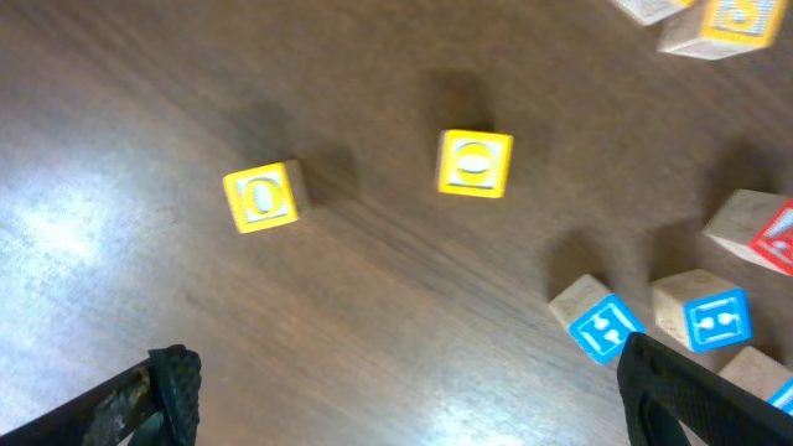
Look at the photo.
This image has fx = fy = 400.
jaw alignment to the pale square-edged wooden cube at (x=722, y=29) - right 14.4 cm; up 7.2 cm
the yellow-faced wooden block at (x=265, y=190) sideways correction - left 6.4 cm
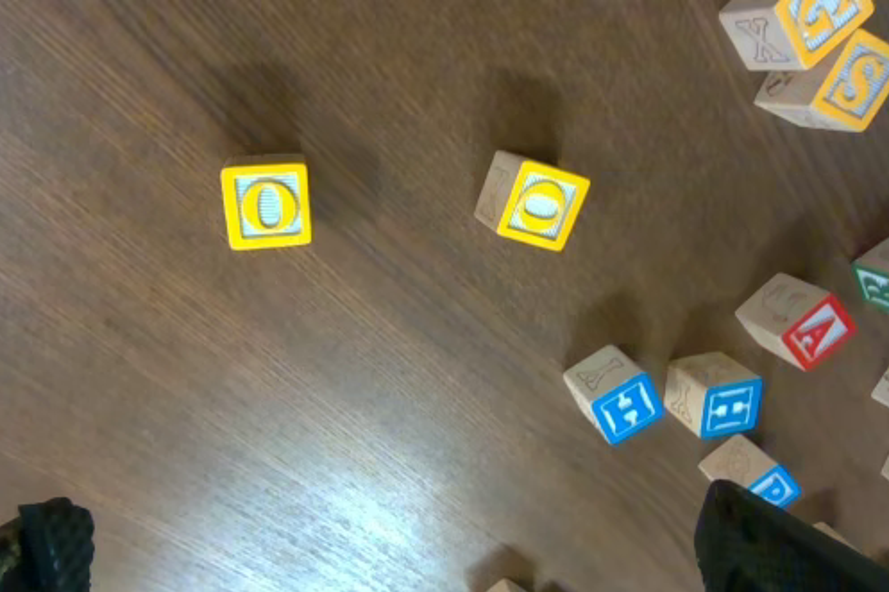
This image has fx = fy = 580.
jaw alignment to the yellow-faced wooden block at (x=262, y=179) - left 4.0 cm; up 2.7 cm
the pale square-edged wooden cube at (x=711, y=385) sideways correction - right 16.2 cm
